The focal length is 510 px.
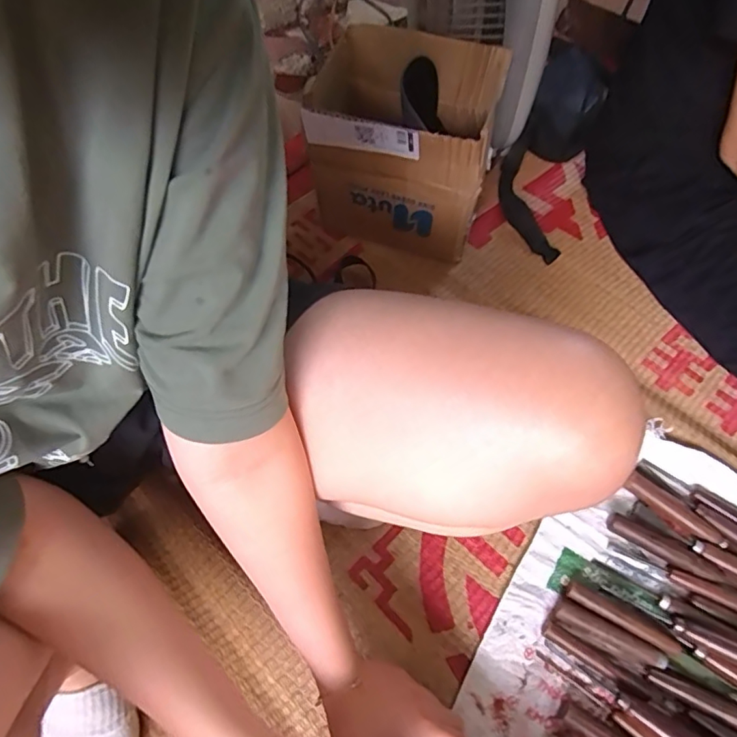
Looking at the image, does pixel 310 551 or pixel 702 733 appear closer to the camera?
pixel 310 551

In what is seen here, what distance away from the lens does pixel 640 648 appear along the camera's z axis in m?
0.503

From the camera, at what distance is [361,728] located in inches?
15.13

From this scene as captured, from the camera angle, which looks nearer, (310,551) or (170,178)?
(170,178)

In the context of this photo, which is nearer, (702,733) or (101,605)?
(101,605)

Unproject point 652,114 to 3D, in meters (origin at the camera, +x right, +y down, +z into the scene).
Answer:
(0.377, -0.338, 0.678)

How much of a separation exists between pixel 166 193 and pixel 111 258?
0.140 ft

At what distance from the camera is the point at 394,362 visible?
0.311 metres

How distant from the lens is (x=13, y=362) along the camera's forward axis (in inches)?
9.37

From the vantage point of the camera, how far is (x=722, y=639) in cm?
49.1

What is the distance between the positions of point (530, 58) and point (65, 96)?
683 millimetres

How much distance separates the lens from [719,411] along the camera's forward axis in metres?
0.654

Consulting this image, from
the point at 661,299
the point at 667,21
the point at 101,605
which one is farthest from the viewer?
the point at 661,299

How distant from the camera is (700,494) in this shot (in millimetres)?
592

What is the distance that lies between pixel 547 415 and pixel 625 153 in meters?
0.637

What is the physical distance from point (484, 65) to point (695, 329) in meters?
0.458

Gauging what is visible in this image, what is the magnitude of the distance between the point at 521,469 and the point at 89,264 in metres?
0.242

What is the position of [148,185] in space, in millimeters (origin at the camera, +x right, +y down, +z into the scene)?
(-94, -78, 218)

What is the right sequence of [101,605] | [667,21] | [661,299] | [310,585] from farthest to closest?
[661,299] > [667,21] > [310,585] > [101,605]

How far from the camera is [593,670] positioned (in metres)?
0.496

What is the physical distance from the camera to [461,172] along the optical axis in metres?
0.622

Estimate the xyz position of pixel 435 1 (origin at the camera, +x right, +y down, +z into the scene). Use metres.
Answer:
(0.097, -0.526, 0.731)

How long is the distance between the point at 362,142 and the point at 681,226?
434 mm
